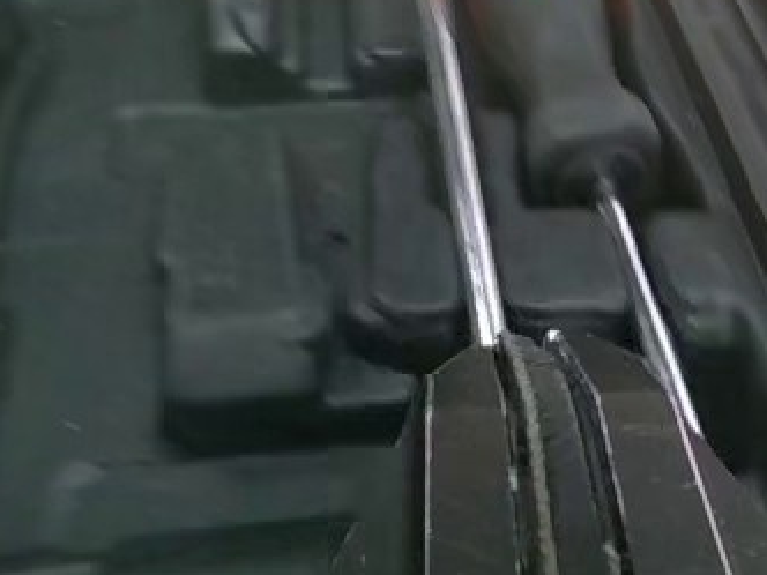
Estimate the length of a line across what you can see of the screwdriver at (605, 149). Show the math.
Real size ≈ 2.2 cm
Edge pixels: (527, 176), (658, 131)
Size in the image = √((658 - 527)² + (176 - 131)²) = 139 px
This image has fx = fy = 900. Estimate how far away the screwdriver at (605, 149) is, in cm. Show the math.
Distance from the camera = focal length · real size / size in the image = 900 · 2.2 / 139 = 14.2 cm
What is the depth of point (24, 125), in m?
0.163
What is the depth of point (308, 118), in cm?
16.3
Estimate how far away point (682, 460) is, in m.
0.072
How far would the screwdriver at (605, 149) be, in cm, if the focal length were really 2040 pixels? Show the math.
Distance from the camera = focal length · real size / size in the image = 2040 · 2.2 / 139 = 32.3 cm
